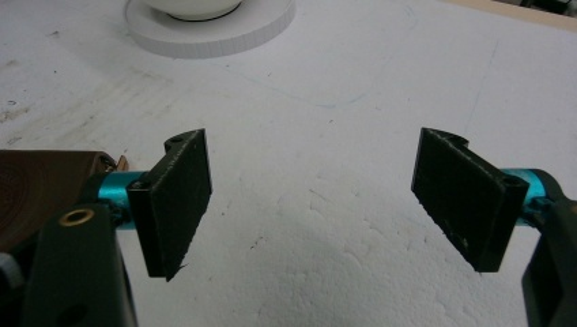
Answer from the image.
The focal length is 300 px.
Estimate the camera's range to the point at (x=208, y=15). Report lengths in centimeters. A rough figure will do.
~26 centimeters
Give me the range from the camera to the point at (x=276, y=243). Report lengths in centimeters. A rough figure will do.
~15 centimeters
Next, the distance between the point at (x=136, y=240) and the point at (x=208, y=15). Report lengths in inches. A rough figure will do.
~8 inches
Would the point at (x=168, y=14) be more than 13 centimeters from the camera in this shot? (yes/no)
Yes
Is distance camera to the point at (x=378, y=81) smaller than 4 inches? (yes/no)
No
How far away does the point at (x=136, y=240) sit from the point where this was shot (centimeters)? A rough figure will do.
~15 centimeters
